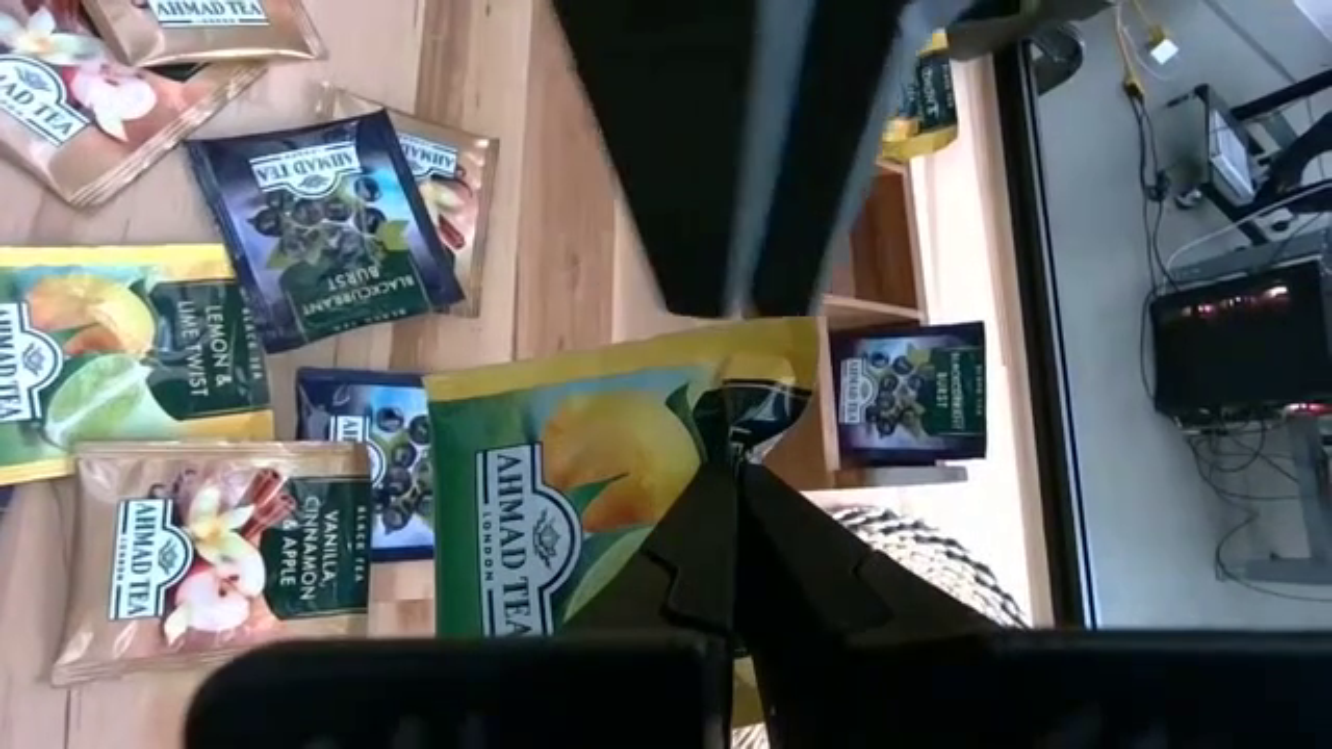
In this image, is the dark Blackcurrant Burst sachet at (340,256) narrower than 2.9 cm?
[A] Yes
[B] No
B
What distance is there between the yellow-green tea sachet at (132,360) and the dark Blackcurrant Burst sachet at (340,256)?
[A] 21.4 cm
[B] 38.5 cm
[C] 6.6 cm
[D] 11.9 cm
C
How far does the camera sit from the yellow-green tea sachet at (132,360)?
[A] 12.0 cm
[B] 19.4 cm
B
